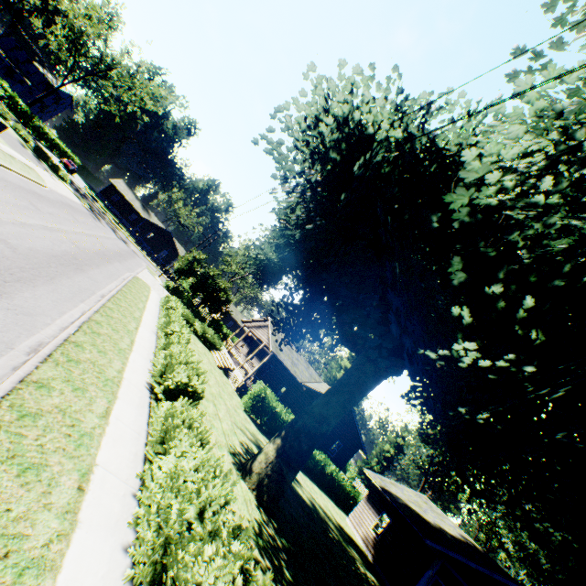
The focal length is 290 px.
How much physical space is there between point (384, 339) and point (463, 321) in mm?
5202

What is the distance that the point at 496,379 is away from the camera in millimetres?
6555

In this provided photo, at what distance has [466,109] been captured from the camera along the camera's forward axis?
36.8 feet

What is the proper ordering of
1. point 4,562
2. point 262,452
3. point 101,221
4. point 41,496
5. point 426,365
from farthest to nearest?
point 101,221
point 262,452
point 426,365
point 41,496
point 4,562

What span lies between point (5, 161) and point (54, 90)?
43782 mm

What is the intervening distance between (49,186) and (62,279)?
62.9 feet

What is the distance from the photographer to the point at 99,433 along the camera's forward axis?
6211mm

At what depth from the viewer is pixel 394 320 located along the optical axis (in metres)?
6.49

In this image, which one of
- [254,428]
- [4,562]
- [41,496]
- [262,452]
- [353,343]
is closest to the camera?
[4,562]

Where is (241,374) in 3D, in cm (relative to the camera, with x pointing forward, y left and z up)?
(2577, 455, -721)

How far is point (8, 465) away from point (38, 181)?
24993mm

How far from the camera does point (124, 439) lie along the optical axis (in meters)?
6.77

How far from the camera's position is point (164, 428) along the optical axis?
771cm

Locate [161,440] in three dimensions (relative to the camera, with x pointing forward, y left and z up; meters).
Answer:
(7.64, 3.43, -3.86)

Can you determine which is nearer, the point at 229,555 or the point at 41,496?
the point at 41,496

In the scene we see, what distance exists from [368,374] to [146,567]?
32.7 feet

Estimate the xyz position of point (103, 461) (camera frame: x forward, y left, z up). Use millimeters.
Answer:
(5711, 3703, -3275)

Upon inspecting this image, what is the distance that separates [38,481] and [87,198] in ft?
165

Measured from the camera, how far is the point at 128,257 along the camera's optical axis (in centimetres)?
3181

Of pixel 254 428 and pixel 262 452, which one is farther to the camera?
pixel 254 428

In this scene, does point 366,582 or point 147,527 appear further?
point 366,582

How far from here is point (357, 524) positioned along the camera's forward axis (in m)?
21.7

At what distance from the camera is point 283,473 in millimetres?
11344
